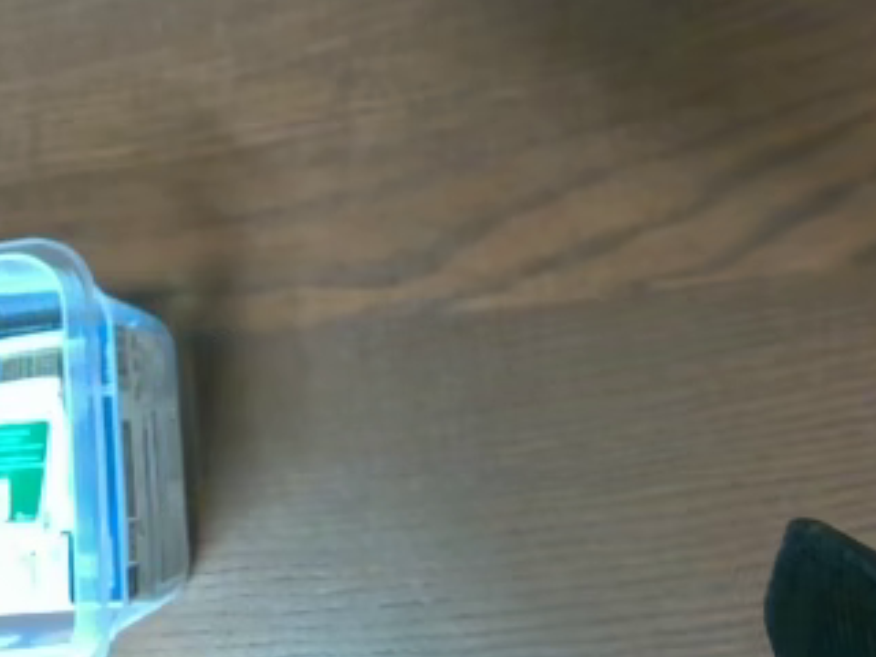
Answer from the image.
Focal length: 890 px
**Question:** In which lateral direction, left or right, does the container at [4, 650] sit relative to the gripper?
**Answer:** left

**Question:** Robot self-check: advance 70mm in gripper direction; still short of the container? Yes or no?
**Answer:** yes

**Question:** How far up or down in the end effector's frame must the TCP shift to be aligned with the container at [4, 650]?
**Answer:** 164mm down

